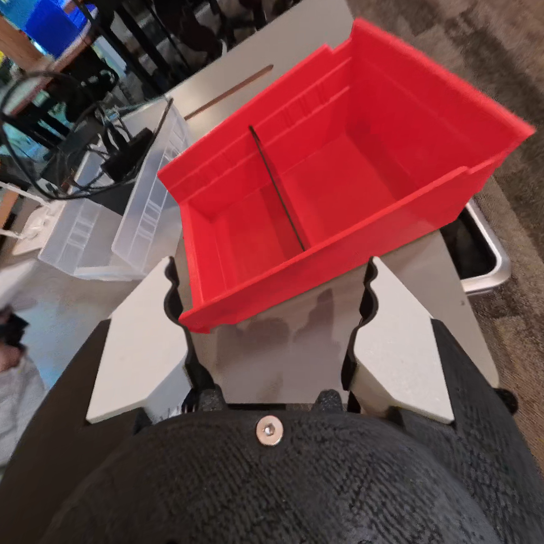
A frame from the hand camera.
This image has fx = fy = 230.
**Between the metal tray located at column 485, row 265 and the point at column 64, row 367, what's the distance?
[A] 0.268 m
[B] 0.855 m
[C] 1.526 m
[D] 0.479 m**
[B] 0.855 m

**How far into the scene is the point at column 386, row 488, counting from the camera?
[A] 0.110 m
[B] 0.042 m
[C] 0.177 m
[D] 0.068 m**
[B] 0.042 m

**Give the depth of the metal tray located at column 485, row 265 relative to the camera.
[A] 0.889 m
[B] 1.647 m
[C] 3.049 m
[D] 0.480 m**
[D] 0.480 m

